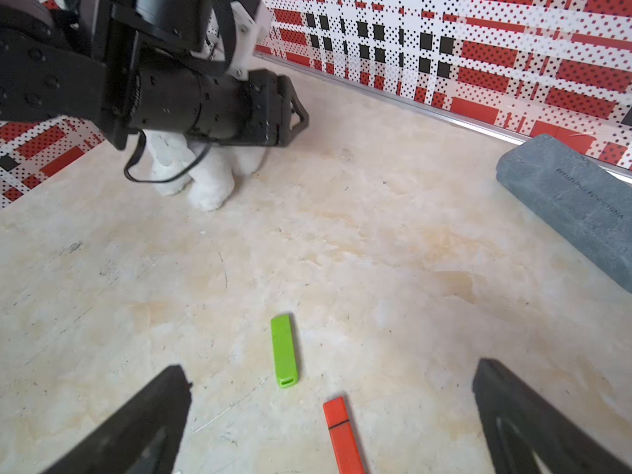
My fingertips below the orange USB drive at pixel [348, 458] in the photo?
no
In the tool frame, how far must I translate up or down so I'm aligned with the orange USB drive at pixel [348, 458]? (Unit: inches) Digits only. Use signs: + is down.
6.2
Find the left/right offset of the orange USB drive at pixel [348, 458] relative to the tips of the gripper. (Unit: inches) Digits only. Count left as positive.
-0.5
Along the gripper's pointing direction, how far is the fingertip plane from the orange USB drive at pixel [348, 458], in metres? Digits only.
0.060
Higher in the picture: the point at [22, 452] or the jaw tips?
the jaw tips
